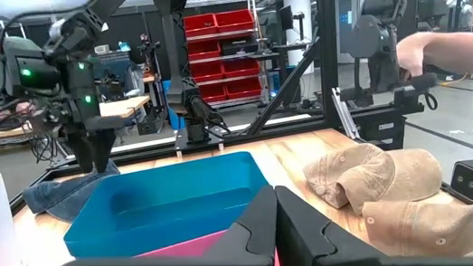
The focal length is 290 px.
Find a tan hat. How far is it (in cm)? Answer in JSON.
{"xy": [359, 175], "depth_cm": 40.1}
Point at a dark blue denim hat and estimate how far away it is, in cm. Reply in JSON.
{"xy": [58, 198], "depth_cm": 54.6}
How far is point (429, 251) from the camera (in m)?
0.296
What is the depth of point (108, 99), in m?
2.561
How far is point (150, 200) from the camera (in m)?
0.489
